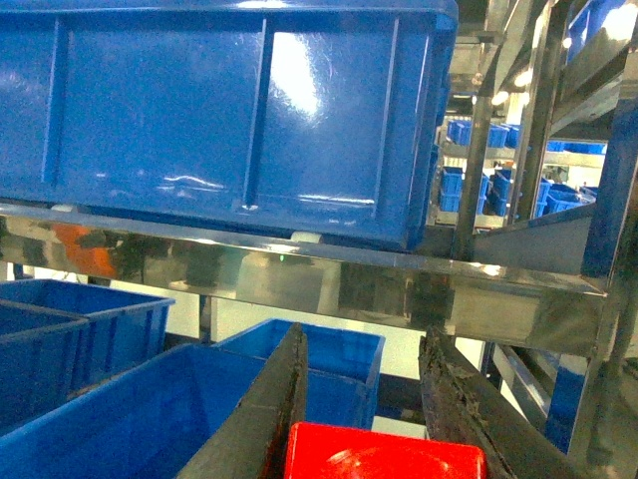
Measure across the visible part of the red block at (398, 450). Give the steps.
Real size ~ 3.6 cm
Opposite edges: (287, 450), (481, 450)
Size in the image = 481 - 287 = 194 px
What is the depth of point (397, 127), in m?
0.292
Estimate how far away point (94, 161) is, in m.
0.351
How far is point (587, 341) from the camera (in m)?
0.236
